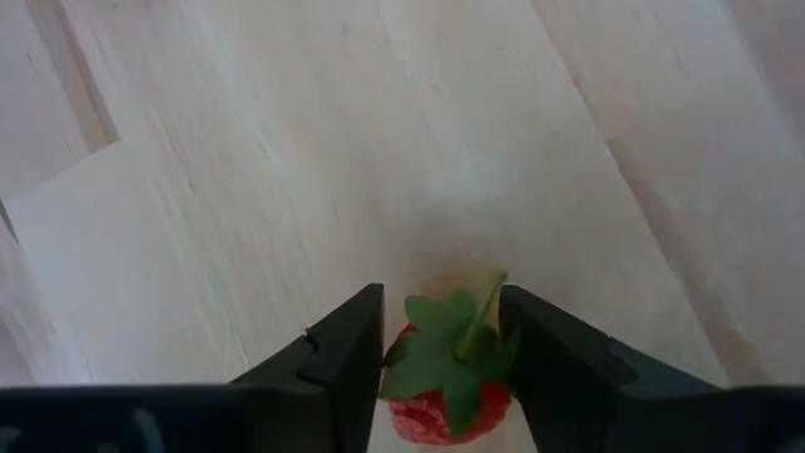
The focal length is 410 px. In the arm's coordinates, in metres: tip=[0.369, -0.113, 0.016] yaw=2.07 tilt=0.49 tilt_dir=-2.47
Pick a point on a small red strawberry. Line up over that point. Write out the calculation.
Small red strawberry: pixel (448, 385)
Going straight down, the gripper lands at: (443, 301)
Error right in the picture: about 0.000 m
Error up in the picture: about -0.018 m
Picture right, in the arm's axes = (cos(yaw), sin(yaw)) = (cos(2.07), sin(2.07)) = (-0.479, 0.878)
Picture up, in the arm's axes = (-sin(yaw), cos(yaw)) = (-0.878, -0.479)
Move = error right * picture right + error up * picture up = 0.000 * (-0.479, 0.878) + (-0.018) * (-0.878, -0.479) = (0.016, 0.009) m
New position = tip + move = (0.369, -0.113) + (0.016, 0.009) = (0.385, -0.104) m
Length of the move = sqrt(0.016^2 + 0.009^2) = 0.018 m
Lined up already (within 0.02 m)? 0.018 < 0.02, so yes
